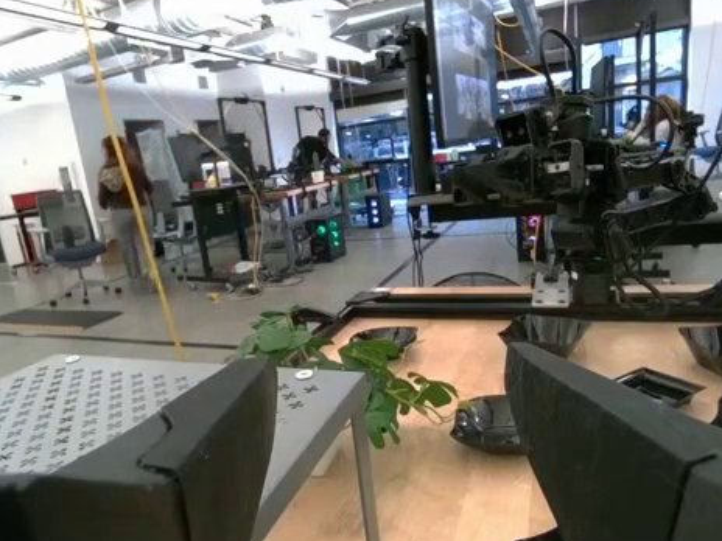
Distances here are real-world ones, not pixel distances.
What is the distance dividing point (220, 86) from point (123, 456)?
5.357 meters

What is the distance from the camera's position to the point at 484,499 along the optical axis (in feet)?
1.244

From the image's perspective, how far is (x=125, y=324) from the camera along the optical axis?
3.653 metres

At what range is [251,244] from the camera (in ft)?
15.336

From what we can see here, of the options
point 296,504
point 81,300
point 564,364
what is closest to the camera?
point 564,364

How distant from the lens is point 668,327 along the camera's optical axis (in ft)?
2.154

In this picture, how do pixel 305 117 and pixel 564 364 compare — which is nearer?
pixel 564 364

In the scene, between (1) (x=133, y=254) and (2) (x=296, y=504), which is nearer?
(2) (x=296, y=504)

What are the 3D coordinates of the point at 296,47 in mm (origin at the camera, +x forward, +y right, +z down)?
(4857, -632, -2165)

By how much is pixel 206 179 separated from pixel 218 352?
206.0 centimetres

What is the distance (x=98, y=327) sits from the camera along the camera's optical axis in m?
3.632

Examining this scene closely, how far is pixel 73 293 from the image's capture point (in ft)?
14.833

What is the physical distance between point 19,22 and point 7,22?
0.338 ft

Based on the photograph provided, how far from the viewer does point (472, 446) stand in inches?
17.35

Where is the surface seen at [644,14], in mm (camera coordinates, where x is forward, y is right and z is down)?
(4361, 2411, -2179)

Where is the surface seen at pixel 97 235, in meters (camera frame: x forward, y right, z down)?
(4.796, -2.580, -0.343)

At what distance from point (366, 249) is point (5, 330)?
3186 mm

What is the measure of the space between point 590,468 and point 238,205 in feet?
15.176

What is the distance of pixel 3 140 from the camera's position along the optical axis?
4684 millimetres

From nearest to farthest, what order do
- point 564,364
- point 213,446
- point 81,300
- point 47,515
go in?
point 47,515 < point 213,446 < point 564,364 < point 81,300

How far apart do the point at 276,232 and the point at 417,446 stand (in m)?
4.281

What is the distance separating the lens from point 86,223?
173.52 inches

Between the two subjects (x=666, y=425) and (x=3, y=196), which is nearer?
(x=666, y=425)
